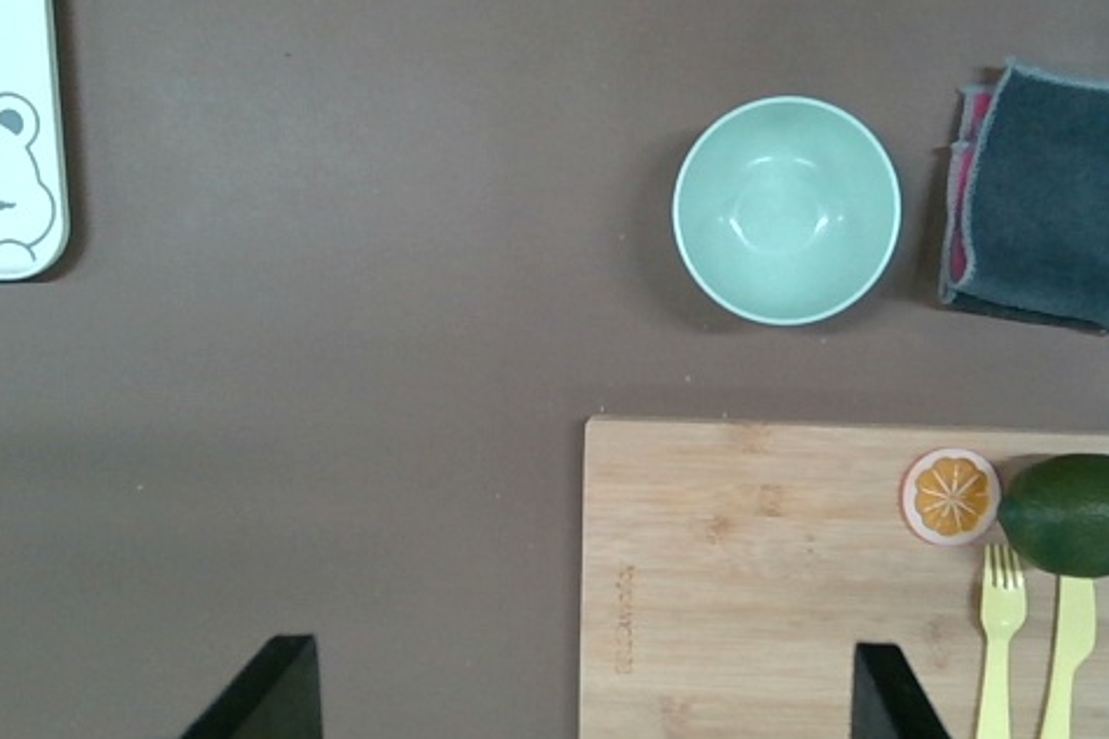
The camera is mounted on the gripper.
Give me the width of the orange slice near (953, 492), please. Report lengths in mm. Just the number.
56

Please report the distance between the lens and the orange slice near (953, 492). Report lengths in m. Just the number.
0.523

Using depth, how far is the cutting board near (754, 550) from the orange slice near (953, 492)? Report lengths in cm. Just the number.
12.0

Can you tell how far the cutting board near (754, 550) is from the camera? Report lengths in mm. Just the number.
534

